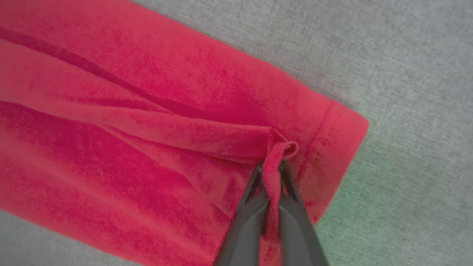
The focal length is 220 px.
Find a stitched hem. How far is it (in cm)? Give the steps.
Pixel: (325, 133)
Opposite edges: (306, 152), (345, 172)
Size in the image = sqrt((345 - 306)^2 + (172 - 152)^2) = 44 px
Real size: about 2.2 cm
Distance = focal length * real size / size in the image = 220 * 2.2 / 44 = 11.0 cm
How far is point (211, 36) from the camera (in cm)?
11.0
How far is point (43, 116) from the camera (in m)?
0.112
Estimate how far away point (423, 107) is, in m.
0.113
